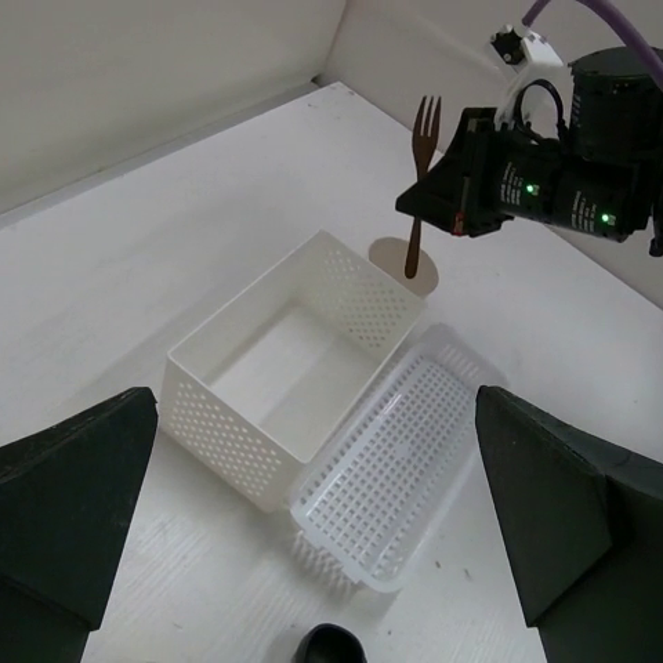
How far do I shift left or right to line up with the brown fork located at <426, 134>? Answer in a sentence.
Centering the tool tip on the brown fork located at <426, 134> calls for a sideways translation of 9.1 centimeters to the right.
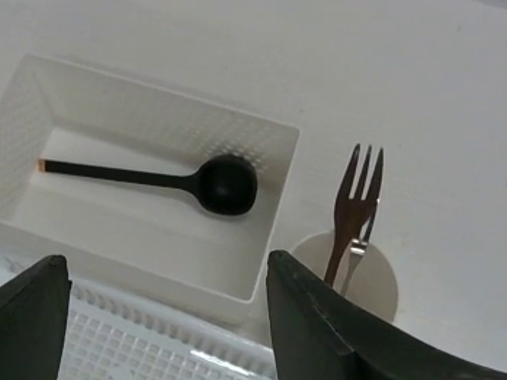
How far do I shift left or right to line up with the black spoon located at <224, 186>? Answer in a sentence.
Centering the tool tip on the black spoon located at <224, 186> calls for a sideways translation of 3.4 centimeters to the right.
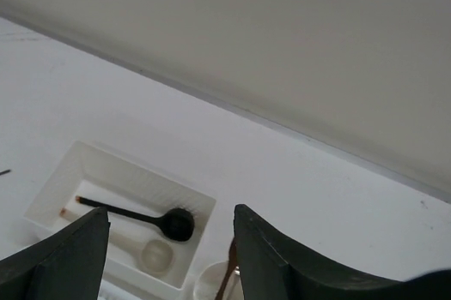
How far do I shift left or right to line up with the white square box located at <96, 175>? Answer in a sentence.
Centering the tool tip on the white square box located at <96, 175> calls for a sideways translation of 11.6 centimeters to the left.
